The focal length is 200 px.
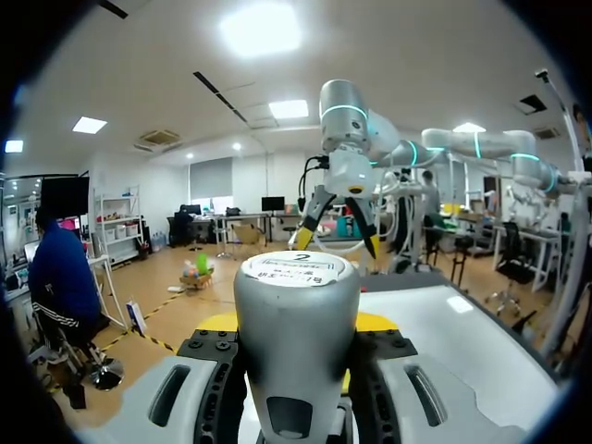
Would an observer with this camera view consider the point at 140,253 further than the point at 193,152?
No

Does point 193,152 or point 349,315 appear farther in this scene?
point 193,152

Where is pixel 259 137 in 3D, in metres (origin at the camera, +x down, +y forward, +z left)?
(-2.004, 3.889, 0.903)

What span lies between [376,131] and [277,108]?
9.692 ft

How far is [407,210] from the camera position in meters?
2.008

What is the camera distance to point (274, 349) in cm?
6.4

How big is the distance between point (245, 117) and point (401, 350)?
3.726 m

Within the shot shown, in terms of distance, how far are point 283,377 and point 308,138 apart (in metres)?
4.625

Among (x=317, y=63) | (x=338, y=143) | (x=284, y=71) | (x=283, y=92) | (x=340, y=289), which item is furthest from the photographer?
(x=283, y=92)

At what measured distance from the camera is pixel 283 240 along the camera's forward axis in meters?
5.092

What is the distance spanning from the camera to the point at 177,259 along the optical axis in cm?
347.1

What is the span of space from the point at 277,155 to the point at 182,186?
294.1 centimetres

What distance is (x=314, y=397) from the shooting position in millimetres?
64

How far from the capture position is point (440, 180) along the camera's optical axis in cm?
377.8

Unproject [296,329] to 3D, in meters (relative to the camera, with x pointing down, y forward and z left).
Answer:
(0.035, 0.062, 0.001)

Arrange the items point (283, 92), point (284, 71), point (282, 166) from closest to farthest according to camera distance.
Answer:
point (284, 71) → point (283, 92) → point (282, 166)

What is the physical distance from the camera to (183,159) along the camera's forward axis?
4.477 m

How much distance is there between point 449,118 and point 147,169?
6735mm

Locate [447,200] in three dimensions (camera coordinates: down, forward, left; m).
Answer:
(-0.705, 3.792, -3.589)

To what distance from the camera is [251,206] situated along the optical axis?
523.9 centimetres

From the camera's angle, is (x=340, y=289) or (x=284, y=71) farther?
(x=284, y=71)

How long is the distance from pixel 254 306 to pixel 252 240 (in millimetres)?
3549

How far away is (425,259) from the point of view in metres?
2.311
